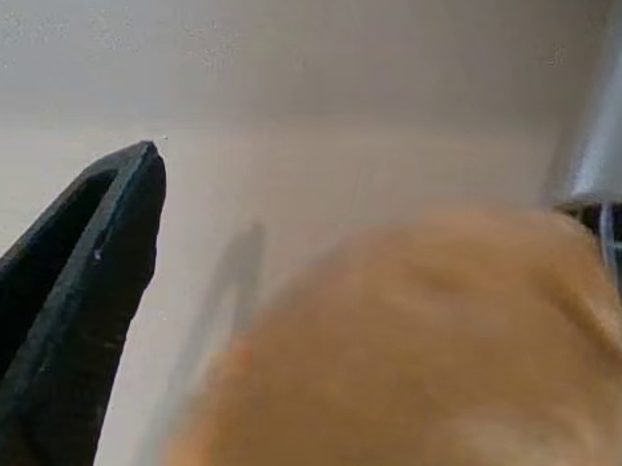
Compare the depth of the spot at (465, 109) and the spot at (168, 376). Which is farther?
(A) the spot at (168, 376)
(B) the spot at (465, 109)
B
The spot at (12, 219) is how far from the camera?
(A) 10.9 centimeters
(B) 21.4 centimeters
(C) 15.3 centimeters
B
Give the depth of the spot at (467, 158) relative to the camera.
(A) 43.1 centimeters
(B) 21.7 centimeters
B
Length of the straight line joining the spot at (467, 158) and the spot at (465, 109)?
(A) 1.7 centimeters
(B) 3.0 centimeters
A
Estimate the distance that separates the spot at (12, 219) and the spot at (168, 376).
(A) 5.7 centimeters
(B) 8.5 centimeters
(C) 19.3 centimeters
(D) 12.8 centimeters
A
